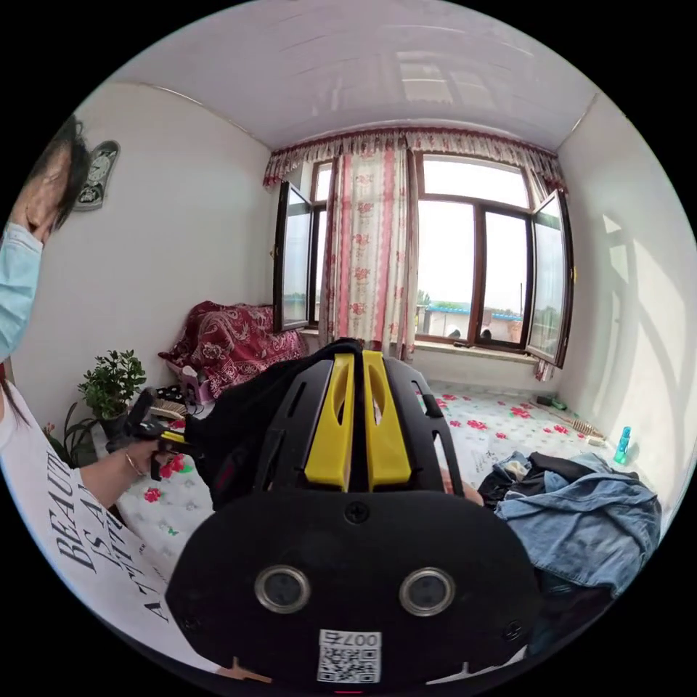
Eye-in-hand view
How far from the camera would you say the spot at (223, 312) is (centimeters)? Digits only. 163.8
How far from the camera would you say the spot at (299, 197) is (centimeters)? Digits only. 210.3
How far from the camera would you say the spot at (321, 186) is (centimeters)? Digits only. 231.2
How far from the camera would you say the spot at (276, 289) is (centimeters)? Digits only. 199.5
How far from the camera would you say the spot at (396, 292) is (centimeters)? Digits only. 213.5
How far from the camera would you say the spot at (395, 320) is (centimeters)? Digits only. 220.3
